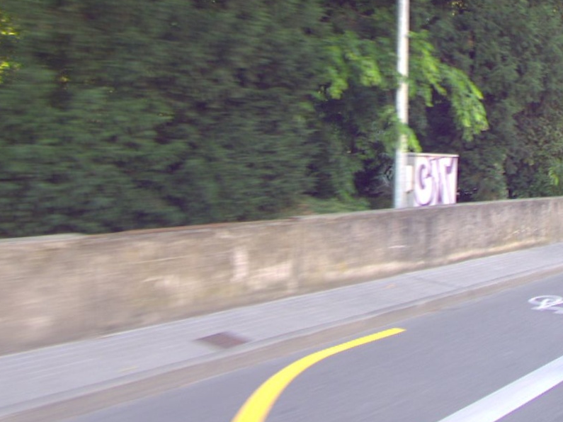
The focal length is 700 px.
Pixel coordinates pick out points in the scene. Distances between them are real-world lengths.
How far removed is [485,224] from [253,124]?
3986 mm

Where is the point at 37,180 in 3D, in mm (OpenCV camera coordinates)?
(-2350, -281, 6761)

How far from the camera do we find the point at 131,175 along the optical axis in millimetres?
8079

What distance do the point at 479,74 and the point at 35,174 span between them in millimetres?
8071

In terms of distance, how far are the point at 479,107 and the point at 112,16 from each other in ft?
23.0

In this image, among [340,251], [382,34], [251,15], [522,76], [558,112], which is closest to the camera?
[340,251]

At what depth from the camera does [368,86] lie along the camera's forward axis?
11.3 metres

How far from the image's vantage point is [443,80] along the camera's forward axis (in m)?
11.4

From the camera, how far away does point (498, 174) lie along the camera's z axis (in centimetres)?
1281

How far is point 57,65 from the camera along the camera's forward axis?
25.3ft

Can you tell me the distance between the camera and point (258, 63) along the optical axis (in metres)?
8.59

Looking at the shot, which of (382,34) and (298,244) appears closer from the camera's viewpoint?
(298,244)

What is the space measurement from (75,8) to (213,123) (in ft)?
7.06

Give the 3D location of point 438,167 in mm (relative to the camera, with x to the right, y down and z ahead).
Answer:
(2558, -689, 11410)

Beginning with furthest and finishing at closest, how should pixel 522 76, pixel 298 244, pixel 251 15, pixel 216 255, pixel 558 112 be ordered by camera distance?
pixel 558 112 → pixel 522 76 → pixel 251 15 → pixel 298 244 → pixel 216 255

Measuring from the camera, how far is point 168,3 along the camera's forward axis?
7579 millimetres

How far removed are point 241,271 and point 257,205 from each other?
119 inches

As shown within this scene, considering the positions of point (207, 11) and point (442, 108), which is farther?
point (442, 108)

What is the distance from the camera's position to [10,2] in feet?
21.5

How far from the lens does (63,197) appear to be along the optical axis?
6.96 metres

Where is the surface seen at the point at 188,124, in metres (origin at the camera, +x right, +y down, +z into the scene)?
(-1.07, -0.97, 8.06)

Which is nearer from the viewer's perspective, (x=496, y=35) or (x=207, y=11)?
(x=207, y=11)

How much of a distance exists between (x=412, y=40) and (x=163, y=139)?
3.98m
